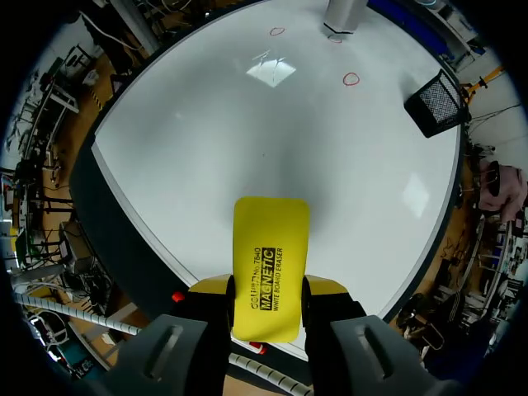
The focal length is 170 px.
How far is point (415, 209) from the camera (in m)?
0.18
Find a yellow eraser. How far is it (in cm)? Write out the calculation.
Pixel: (270, 226)
Edge pixels: (233, 269), (304, 270)
Span in the image = sqrt((304 - 233)**2 + (270 - 269)**2) = 71 px
Actual span ~ 4.2 cm
Depth = focal length * actual span / span in the image = 170 * 4.2 / 71 = 10.1 cm
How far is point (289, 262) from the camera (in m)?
0.10
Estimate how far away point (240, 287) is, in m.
0.10
